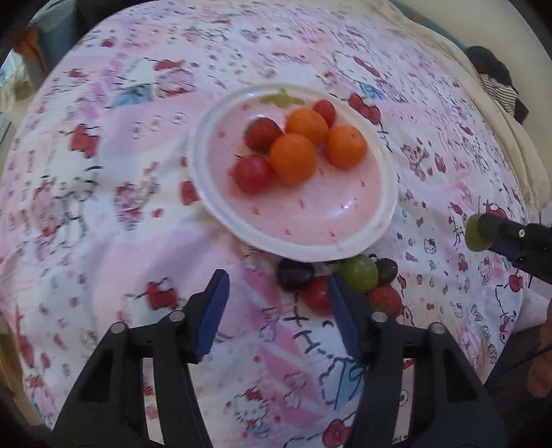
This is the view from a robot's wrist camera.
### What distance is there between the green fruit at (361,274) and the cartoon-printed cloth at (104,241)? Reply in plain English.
About 19.7 centimeters, straight-line.

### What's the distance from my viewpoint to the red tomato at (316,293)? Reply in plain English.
14.1 centimeters, roughly.

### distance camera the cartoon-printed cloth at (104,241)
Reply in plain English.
About 12.0 centimeters.

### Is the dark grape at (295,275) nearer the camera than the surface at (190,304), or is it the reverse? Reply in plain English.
the surface at (190,304)

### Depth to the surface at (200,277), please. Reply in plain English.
The depth is 13.5 centimeters.

